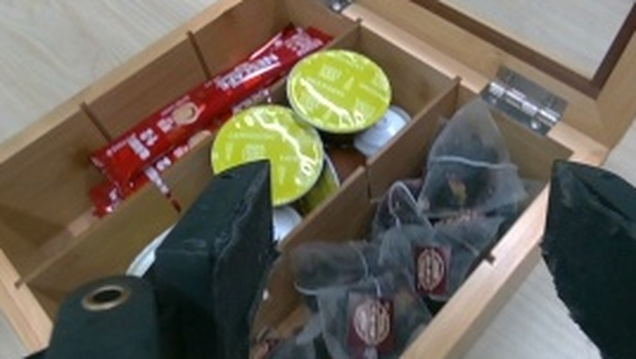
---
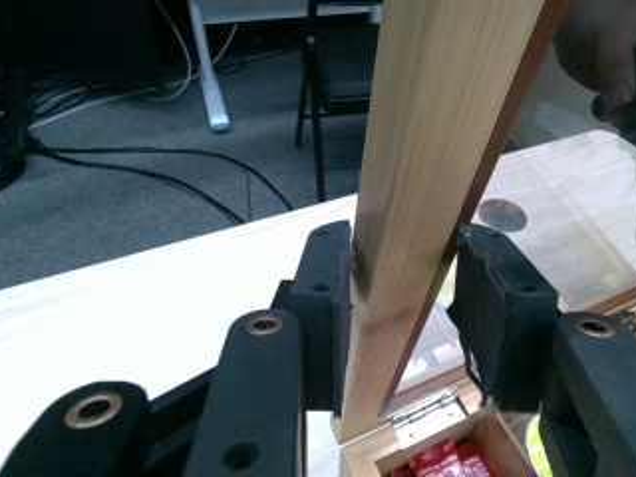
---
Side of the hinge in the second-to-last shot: right.
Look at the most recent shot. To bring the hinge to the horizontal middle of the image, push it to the left.
